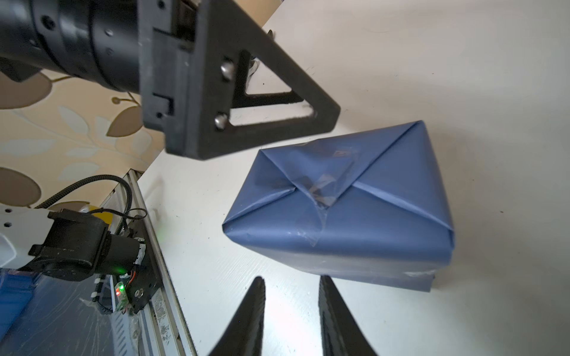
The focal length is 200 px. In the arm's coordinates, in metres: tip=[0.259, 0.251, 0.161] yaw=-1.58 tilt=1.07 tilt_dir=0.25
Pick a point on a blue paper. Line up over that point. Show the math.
Blue paper: pixel (355, 200)
Going straight down, the gripper lands at: (350, 295)
Offset right in the picture ≈ 0.035 m
Offset up in the picture ≈ 0.041 m
Picture right, in the arm's axes = (cos(yaw), sin(yaw)) = (cos(-1.58), sin(-1.58)) = (-0.009, -1.000)
Picture up, in the arm's axes = (-sin(yaw), cos(yaw)) = (1.000, -0.009)
Move = offset right × picture right + offset up × picture up = 0.035 × (-0.009, -1.000) + 0.041 × (1.000, -0.009) = (0.041, -0.035) m
Goal = tip + move = (0.259, 0.251) + (0.041, -0.035) = (0.300, 0.216) m
Distance to move = √(0.041² + (-0.035)²) = 0.054 m
Already lined up (within 0.02 m)? 0.054 ≥ 0.02, so no
